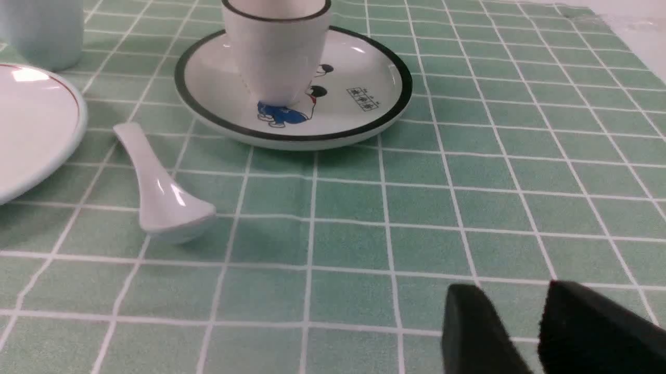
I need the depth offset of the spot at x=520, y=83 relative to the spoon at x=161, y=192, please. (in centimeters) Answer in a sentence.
Relative to the camera, the spot at x=520, y=83 is deeper than the spoon at x=161, y=192 by 16 centimeters.

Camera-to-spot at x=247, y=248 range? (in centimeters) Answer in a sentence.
The distance between the lens and the spot at x=247, y=248 is 28 centimeters.

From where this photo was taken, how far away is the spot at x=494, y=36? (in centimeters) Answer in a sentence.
The depth of the spot at x=494, y=36 is 53 centimeters.

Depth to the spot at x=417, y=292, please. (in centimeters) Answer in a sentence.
Seen from the camera, the spot at x=417, y=292 lies at a depth of 27 centimeters.

